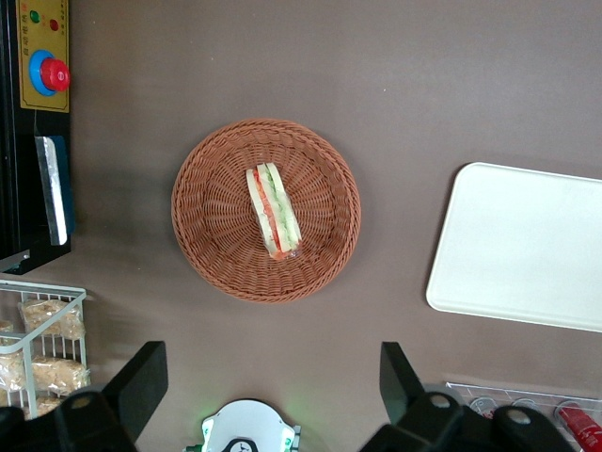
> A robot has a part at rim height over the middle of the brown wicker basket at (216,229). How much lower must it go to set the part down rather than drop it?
4 centimeters.
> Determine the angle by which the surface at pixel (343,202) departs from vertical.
30 degrees.
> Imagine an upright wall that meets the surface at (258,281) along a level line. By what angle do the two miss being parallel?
42 degrees.
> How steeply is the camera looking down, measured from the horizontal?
74 degrees.
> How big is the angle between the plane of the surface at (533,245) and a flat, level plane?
0 degrees.
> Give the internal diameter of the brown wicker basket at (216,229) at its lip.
27 centimeters.
